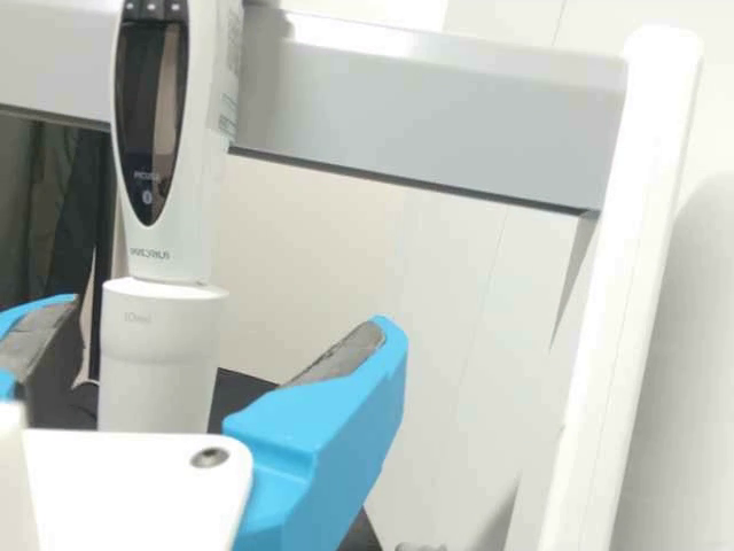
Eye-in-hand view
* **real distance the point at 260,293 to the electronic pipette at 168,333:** 37.2 inches
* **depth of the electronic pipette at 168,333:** 5.8 inches
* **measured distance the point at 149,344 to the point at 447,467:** 8.9 inches
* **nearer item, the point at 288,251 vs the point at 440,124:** the point at 440,124
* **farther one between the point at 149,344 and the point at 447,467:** the point at 447,467
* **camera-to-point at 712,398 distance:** 7.1 inches
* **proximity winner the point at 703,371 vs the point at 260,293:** the point at 703,371
